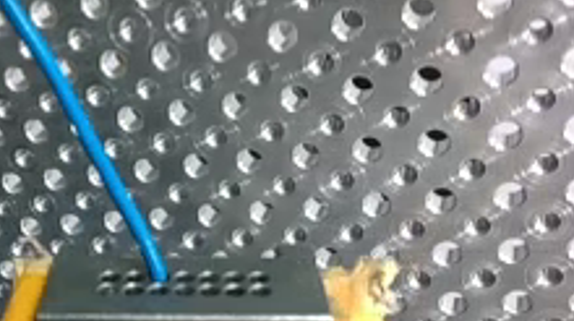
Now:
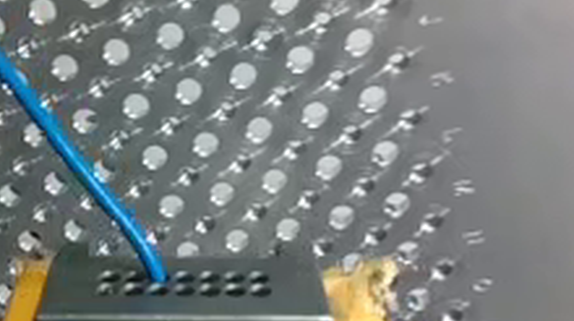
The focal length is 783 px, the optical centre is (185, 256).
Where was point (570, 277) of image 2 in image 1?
out of view
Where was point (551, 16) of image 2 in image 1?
out of view
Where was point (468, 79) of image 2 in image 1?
out of view
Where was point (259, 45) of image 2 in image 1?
out of view
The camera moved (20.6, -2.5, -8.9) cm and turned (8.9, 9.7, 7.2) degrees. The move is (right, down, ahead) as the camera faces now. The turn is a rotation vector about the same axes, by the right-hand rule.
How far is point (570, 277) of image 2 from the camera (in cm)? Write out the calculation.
Same point in image 1: out of view, so can't triangulate
Depth by eye ~ 31.3 cm
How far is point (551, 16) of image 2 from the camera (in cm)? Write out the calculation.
Same point in image 1: out of view, so can't triangulate
Depth by eye ~ 27.2 cm
